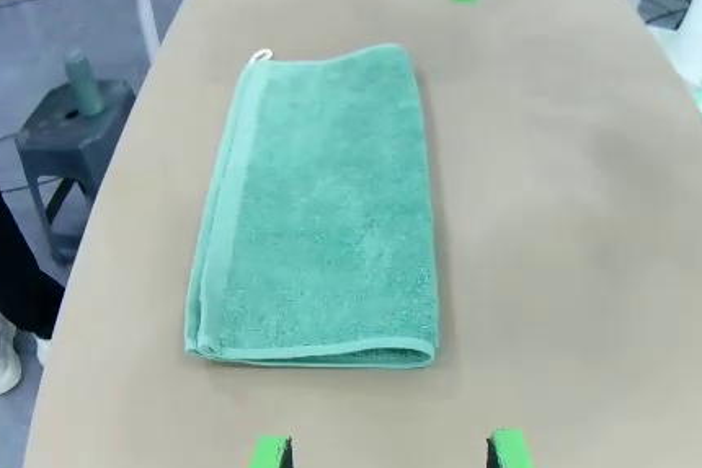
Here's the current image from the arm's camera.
Measured side to side, is the green towel larger than 400mm? True or false?
false
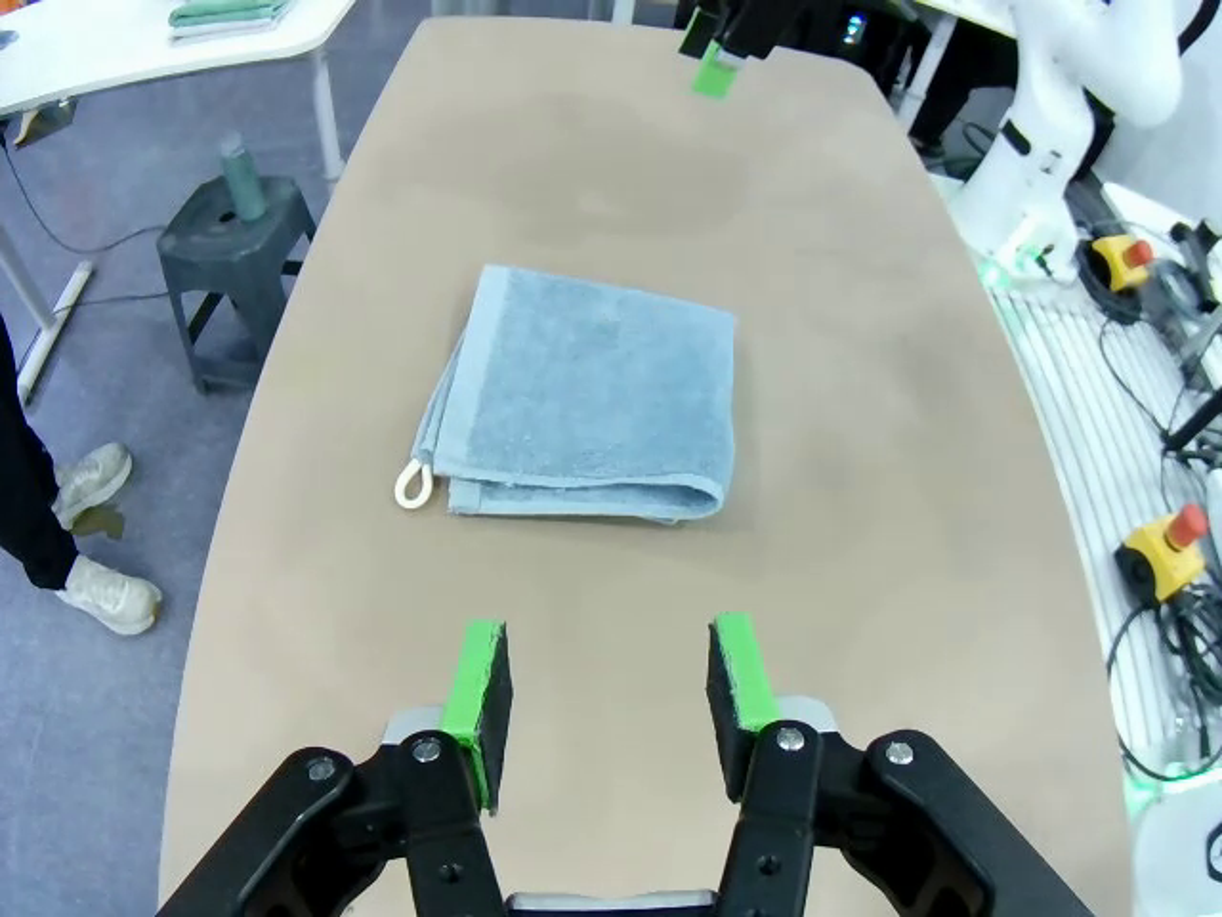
Measured side to side, is the towel at pixel column 579, row 402 larger than 99mm? True or false?
true
